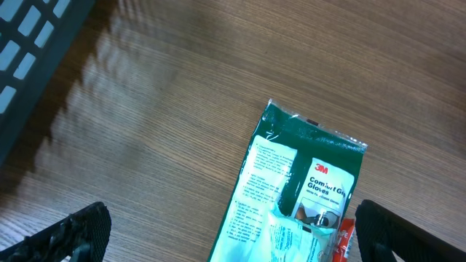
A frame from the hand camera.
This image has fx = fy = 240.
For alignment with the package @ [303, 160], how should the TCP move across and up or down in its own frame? Right by 0.080 meters and down by 0.077 meters.
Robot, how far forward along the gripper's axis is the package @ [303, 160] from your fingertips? 0.159 meters.
